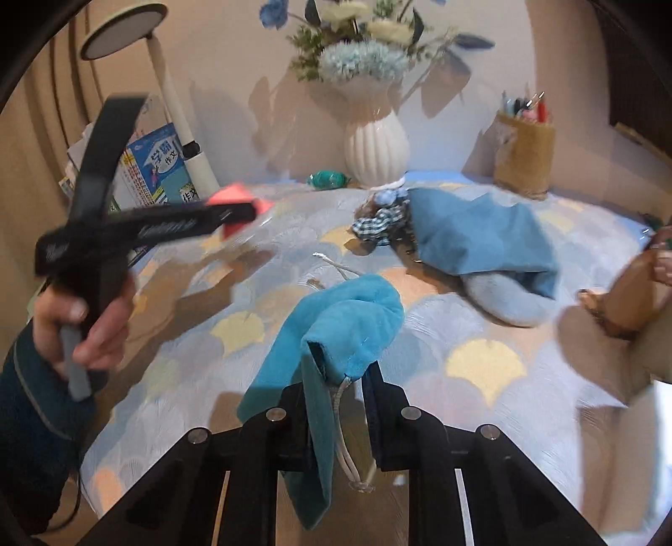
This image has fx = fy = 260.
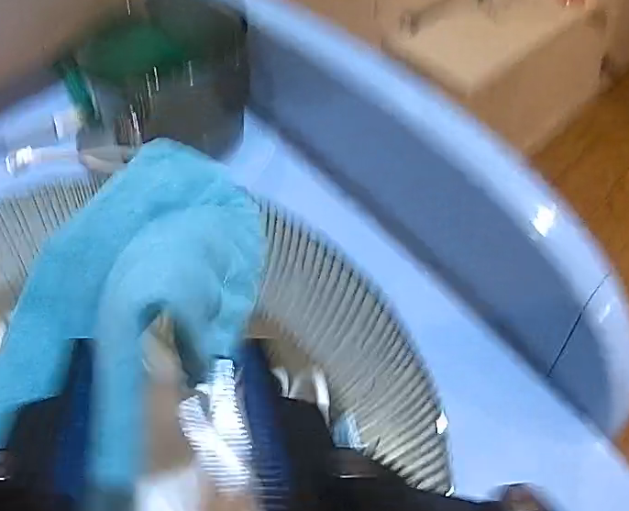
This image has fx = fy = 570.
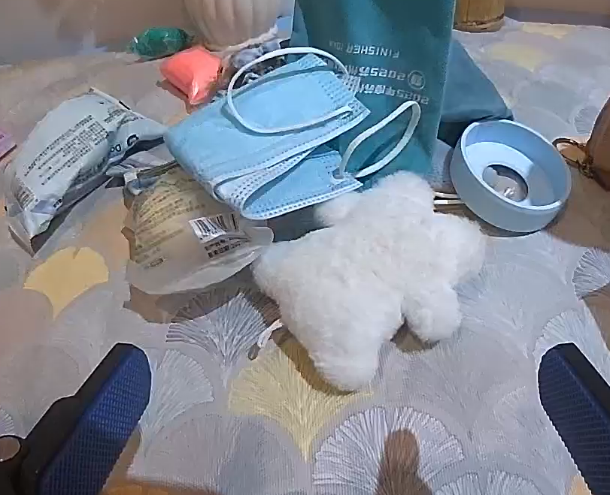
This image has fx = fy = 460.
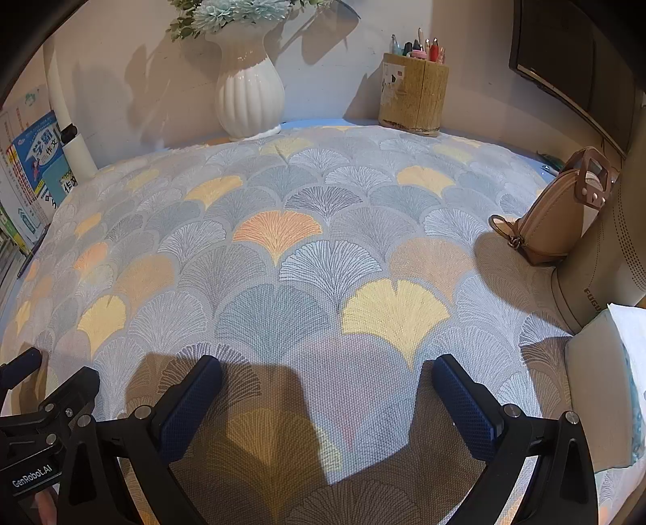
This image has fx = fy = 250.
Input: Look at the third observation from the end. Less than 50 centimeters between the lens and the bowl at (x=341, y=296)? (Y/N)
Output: Y
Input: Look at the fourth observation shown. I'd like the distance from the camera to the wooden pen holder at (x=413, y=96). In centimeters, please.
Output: 23.5 centimeters
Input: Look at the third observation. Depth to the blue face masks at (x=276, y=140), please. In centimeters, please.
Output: 20.4 centimeters
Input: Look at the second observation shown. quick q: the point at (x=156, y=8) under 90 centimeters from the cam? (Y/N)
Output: Y
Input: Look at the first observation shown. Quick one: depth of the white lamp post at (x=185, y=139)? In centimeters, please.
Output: 36.2 centimeters
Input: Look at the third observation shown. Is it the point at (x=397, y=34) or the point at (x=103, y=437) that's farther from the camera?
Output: the point at (x=397, y=34)
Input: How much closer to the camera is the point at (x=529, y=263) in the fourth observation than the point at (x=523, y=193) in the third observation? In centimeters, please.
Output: 10.0 centimeters
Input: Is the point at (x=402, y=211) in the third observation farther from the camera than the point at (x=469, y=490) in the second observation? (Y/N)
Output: N
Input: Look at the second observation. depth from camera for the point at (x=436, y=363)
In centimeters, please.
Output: 27.2 centimeters
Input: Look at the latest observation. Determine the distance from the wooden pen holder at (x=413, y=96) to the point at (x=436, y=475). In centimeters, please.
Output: 36.6 centimeters
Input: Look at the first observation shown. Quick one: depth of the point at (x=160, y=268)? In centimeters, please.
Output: 31.6 centimeters
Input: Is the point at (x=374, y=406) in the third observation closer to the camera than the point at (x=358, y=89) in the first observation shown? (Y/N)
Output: Y
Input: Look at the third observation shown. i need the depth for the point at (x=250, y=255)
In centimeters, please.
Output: 19.4 centimeters
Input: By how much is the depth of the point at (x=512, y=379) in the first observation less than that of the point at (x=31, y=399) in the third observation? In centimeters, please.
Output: 5.5 centimeters
